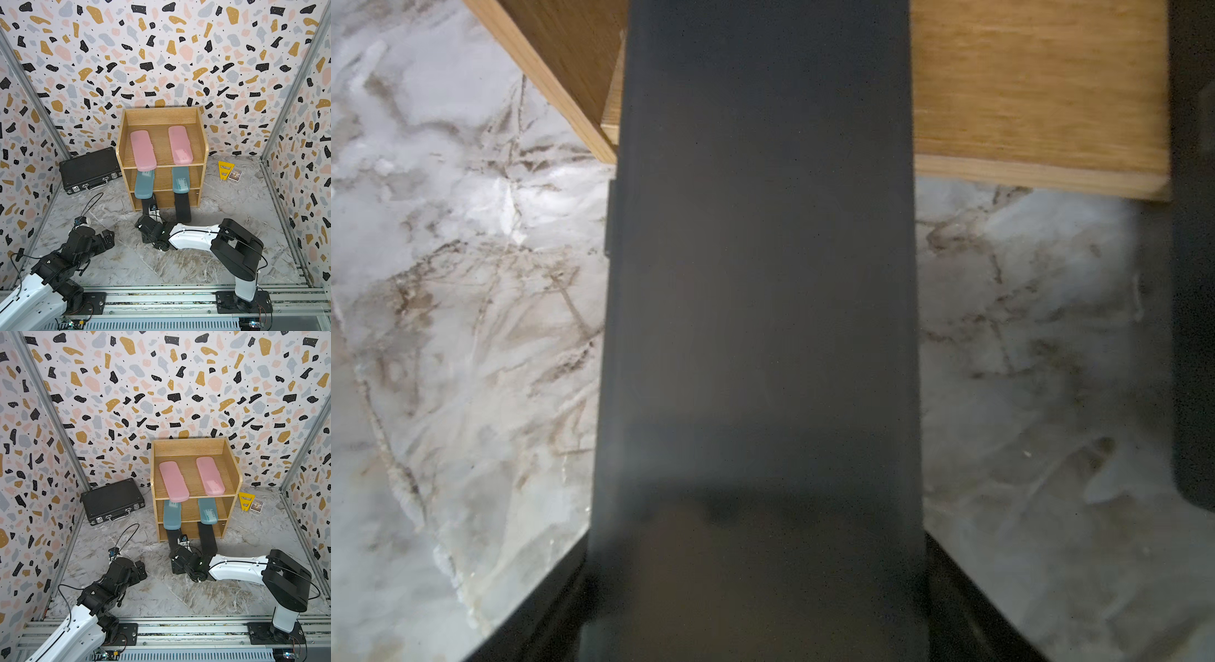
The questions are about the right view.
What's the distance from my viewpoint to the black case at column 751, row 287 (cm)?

8.2 centimetres

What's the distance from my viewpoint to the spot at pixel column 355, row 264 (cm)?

16.9 centimetres

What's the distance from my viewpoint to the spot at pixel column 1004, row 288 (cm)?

13.9 centimetres

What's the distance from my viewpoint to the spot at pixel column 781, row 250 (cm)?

8.3 centimetres

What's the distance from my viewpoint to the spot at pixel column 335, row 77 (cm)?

19.2 centimetres

